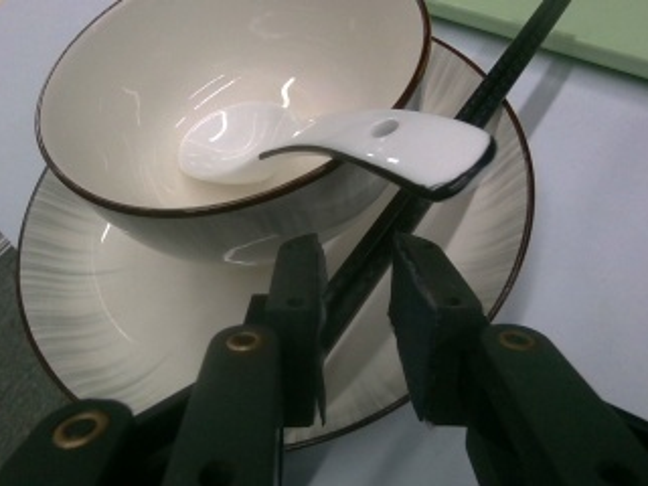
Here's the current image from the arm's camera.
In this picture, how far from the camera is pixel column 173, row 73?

The depth is 6.4 inches.

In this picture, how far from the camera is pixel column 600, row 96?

The depth is 7.6 inches.

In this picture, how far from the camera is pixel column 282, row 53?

The depth is 6.5 inches.

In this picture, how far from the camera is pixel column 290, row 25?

The depth is 6.4 inches.

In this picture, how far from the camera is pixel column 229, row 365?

The depth is 2.5 inches.

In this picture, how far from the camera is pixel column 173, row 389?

The depth is 5.7 inches.

